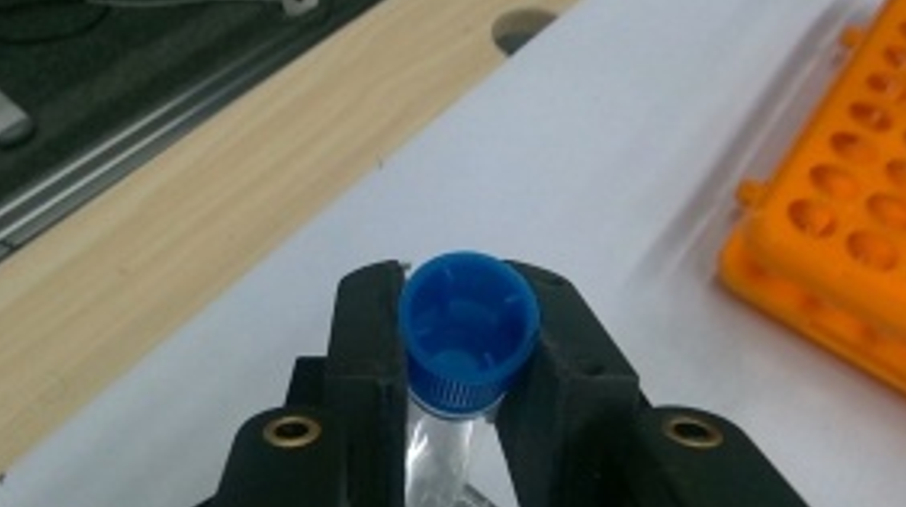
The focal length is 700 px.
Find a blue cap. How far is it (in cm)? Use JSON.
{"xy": [467, 300], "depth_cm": 9.6}
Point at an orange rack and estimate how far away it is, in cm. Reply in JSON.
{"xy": [878, 251], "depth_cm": 25.0}
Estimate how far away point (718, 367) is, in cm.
27.5
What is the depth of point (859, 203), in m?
0.257
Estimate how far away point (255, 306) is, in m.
0.284
